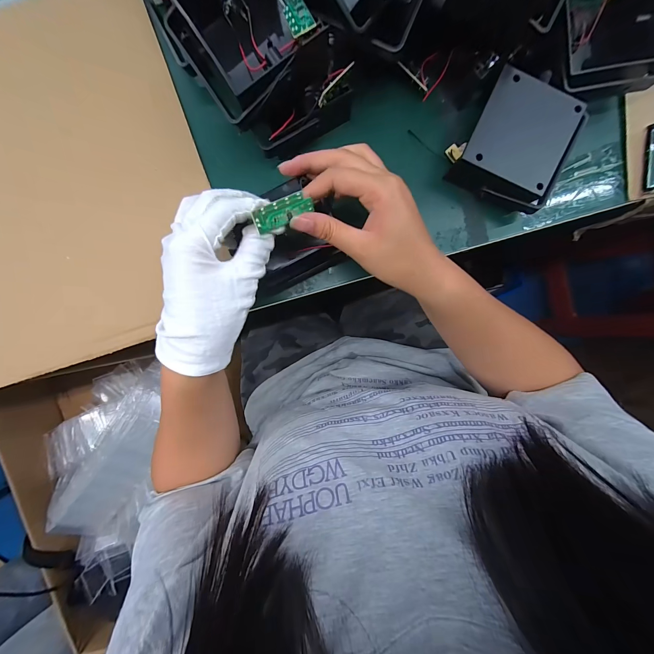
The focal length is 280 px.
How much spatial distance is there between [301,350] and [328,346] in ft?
0.141

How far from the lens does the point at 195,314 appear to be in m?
0.196

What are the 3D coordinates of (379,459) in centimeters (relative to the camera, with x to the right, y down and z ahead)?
(4.2, 10.6, 22.8)

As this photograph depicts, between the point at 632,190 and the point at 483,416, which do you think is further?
the point at 632,190

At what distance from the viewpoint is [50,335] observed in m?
0.343

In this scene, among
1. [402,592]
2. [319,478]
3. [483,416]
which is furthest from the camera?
[483,416]

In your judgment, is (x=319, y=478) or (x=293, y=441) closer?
(x=319, y=478)

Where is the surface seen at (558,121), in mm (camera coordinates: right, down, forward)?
(200, -178, 245)

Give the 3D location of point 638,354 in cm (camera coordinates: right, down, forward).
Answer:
(74.7, 6.5, 68.0)

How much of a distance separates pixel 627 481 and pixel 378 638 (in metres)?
0.180

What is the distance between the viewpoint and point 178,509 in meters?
0.270

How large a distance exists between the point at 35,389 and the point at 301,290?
67.5 centimetres

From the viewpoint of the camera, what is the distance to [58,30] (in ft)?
0.890

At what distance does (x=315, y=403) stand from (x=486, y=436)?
0.168 m

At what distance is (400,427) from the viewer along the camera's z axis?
0.246 meters

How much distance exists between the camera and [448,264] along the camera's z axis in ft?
0.796

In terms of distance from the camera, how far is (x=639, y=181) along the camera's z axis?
0.281 metres

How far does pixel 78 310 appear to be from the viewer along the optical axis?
36.5 cm

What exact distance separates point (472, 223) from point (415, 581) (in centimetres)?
29.8

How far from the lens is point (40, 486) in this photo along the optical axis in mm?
599

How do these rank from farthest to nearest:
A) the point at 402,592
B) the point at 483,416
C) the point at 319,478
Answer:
the point at 483,416
the point at 319,478
the point at 402,592

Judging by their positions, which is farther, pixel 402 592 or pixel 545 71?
pixel 545 71
